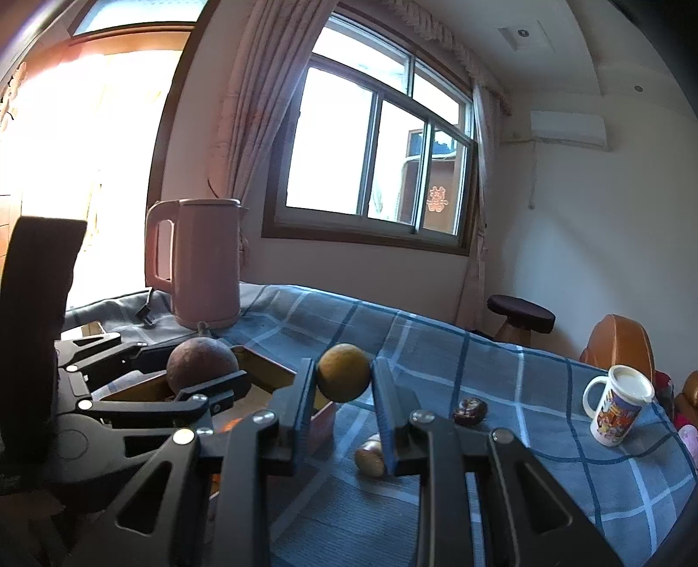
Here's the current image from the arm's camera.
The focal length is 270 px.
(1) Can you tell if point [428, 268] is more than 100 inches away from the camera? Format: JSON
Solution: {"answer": false}
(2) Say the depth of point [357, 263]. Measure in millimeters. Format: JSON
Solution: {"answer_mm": 1566}
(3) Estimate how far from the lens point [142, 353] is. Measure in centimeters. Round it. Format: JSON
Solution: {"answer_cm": 14}
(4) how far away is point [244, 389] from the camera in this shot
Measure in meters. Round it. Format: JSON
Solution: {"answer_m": 0.15}
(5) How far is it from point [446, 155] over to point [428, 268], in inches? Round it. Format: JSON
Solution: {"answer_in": 40}
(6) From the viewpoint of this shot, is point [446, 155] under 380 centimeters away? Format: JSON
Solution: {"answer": true}
